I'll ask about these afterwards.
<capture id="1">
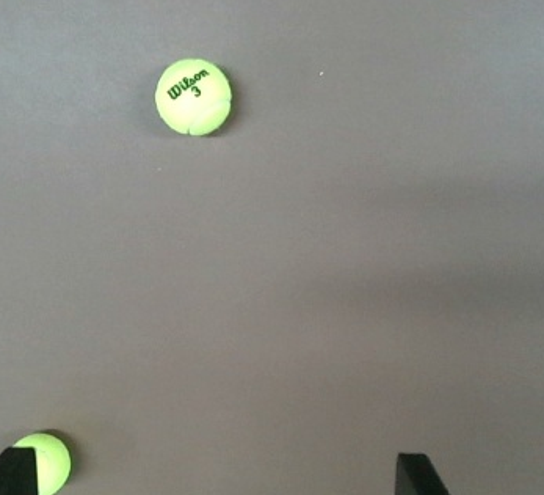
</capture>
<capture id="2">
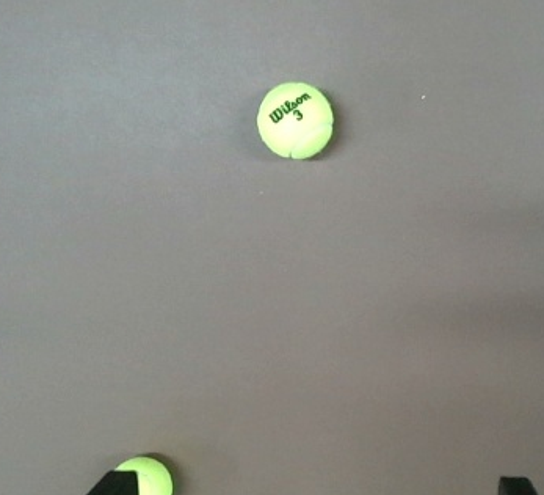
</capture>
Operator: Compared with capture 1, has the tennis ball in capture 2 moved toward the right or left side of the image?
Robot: right
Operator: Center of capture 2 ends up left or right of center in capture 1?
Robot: left
